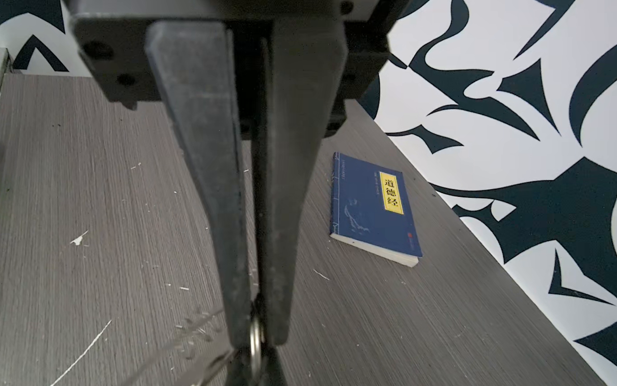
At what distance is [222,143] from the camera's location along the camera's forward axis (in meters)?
0.073

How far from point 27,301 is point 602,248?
711mm

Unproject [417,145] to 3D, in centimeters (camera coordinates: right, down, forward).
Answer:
(22.5, -9.6, 69.8)

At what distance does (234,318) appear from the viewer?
79 mm

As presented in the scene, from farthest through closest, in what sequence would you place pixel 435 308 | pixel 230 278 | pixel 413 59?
pixel 413 59 > pixel 435 308 > pixel 230 278

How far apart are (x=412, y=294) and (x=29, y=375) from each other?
42.9 cm

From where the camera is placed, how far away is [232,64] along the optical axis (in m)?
0.073

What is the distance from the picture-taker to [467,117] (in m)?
0.617

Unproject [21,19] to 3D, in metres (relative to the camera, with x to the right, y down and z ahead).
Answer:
(-0.467, -0.266, 0.409)

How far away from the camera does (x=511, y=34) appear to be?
551mm

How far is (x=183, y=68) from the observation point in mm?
68

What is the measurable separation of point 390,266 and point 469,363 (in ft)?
0.431

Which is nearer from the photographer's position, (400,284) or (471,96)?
(400,284)

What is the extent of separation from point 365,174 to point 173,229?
0.343 m

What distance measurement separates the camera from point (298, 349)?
12.84 inches

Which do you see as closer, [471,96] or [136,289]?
[136,289]

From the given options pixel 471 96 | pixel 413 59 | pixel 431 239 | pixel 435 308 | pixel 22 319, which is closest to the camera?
pixel 22 319

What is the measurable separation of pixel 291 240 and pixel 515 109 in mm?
603

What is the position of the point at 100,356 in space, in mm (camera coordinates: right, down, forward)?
(-186, 138, 244)

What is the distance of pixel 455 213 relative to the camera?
613 mm

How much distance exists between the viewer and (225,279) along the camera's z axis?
0.076 metres

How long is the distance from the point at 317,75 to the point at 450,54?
649 mm

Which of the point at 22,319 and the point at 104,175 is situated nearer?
the point at 22,319
